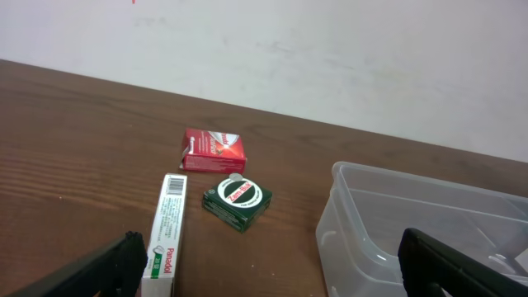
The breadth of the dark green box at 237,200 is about 2.5 in.
